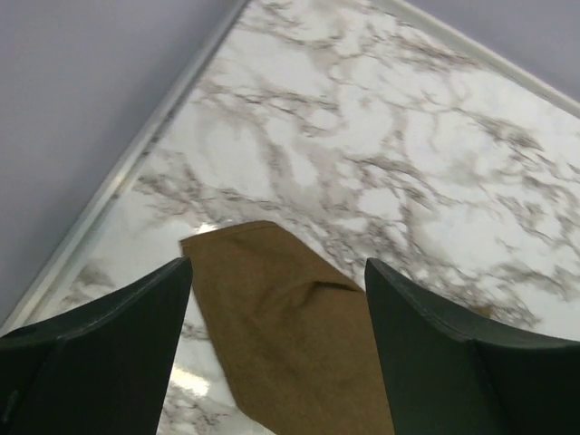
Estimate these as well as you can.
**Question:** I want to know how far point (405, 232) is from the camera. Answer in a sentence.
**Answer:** The camera's distance to point (405, 232) comes out to 43.1 cm.

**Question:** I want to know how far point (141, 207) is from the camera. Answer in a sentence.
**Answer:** The camera's distance to point (141, 207) comes out to 39.7 cm.

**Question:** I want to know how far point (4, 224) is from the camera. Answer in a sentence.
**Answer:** The camera's distance to point (4, 224) comes out to 31.7 cm.

